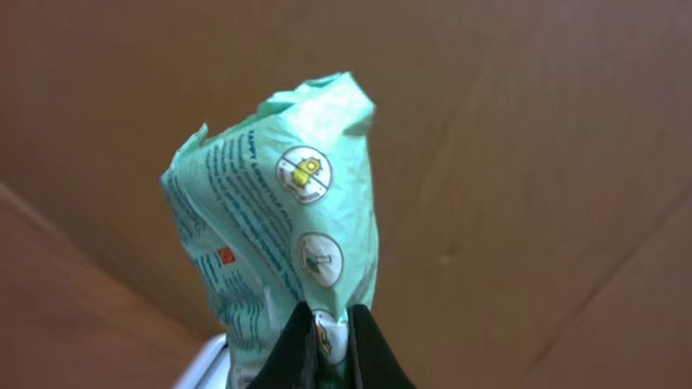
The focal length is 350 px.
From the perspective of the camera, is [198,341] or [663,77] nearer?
[663,77]

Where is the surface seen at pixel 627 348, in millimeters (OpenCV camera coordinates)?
(200, 109, 244)

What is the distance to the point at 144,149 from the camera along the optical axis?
1.196 feet

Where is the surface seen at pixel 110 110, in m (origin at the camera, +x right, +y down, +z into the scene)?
(-0.244, -0.087, 0.366)

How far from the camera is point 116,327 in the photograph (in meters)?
0.36

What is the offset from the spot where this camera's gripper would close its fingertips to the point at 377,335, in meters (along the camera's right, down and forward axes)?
(0.008, -0.005, -0.022)

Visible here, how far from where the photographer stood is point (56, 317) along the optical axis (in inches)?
13.65

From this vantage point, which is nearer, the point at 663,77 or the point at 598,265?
the point at 663,77

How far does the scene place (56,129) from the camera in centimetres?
40.8

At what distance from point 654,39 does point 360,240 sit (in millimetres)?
217

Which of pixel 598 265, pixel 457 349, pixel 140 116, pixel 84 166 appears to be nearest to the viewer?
pixel 598 265

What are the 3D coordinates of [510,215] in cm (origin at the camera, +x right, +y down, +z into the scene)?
(11.8, 1.6, 24.6)

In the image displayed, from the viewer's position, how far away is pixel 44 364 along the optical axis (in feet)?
1.00

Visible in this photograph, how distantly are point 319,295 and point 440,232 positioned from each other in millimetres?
204

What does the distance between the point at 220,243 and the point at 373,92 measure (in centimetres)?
18.8

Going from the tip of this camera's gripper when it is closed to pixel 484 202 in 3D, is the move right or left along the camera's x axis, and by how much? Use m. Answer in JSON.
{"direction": "right", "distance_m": 0.102}

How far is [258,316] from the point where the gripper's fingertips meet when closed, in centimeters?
2.4

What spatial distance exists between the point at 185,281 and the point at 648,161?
42.6 cm

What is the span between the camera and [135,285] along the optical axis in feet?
1.35

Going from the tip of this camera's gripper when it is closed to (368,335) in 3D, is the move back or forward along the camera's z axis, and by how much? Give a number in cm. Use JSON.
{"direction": "back", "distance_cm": 2.2}

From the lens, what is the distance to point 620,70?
0.20 metres

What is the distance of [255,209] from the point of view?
8.7 cm

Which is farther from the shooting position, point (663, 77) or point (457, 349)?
point (457, 349)

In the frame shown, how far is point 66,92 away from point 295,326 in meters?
0.45

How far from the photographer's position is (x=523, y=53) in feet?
0.70

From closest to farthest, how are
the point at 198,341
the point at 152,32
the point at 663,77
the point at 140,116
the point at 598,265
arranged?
1. the point at 663,77
2. the point at 598,265
3. the point at 152,32
4. the point at 140,116
5. the point at 198,341

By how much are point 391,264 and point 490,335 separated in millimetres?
95
